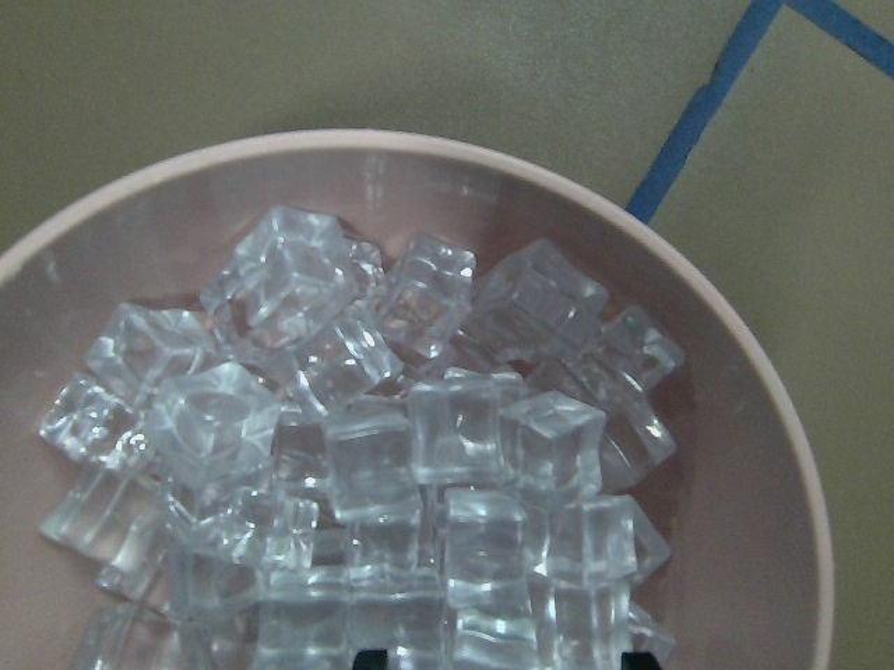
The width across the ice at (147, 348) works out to 2.8 centimeters.
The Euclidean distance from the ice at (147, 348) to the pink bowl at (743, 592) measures 16.2 centimeters.
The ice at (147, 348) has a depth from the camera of 16.4 centimeters.
